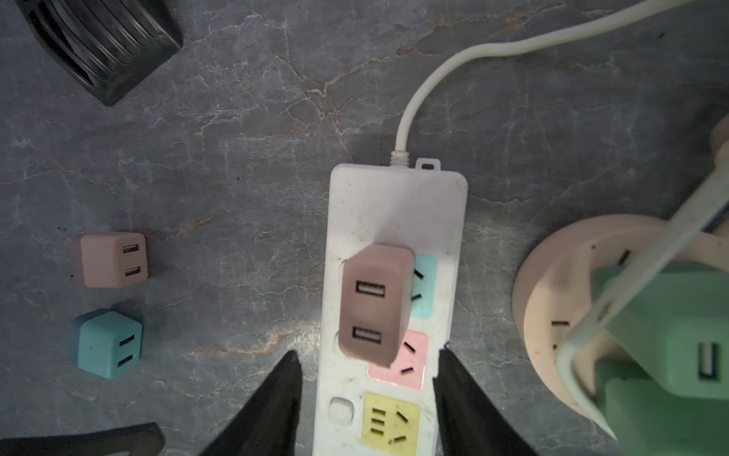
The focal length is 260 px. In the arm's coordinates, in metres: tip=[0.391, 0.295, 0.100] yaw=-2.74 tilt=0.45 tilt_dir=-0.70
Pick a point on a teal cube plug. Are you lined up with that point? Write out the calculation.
Teal cube plug: at (104, 333)
Where the gripper would land: (371, 356)
Error right in the image ≈ -0.237 m
Error up in the image ≈ -0.044 m, ignoring height (the point only appears above the landing spot because of the viewpoint)
Image right, in the arm's axes = (cos(yaw), sin(yaw)) = (cos(-2.74), sin(-2.74)) = (-0.920, -0.391)
Image up, in the arm's axes = (-sin(yaw), cos(yaw)) = (0.391, -0.920)
Move = error right × image right + error up × image up = -0.237 × (-0.920, -0.391) + (-0.044) × (0.391, -0.920) = (0.201, 0.133) m
Target = tip + move = (0.391, 0.295) + (0.201, 0.133) = (0.592, 0.428) m
Length of the move = √(0.201² + 0.133²) = 0.241 m
Lined up (within 0.02 m)? 0.241 ≥ 0.02, so no
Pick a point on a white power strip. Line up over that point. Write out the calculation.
White power strip: at (391, 205)
Where the gripper would land: (371, 356)
Error right in the image ≈ 0.001 m
Error up in the image ≈ 0.057 m
Image right, in the arm's axes = (cos(yaw), sin(yaw)) = (cos(-2.74), sin(-2.74)) = (-0.920, -0.391)
Image up, in the arm's axes = (-sin(yaw), cos(yaw)) = (0.391, -0.920)
Move = error right × image right + error up × image up = 0.001 × (-0.920, -0.391) + 0.057 × (0.391, -0.920) = (0.021, -0.053) m
Target = tip + move = (0.391, 0.295) + (0.021, -0.053) = (0.412, 0.242) m
Length of the move = √(0.021² + (-0.053)²) = 0.057 m
Lined up before the move (within 0.02 m)? 0.057 ≥ 0.02, so no
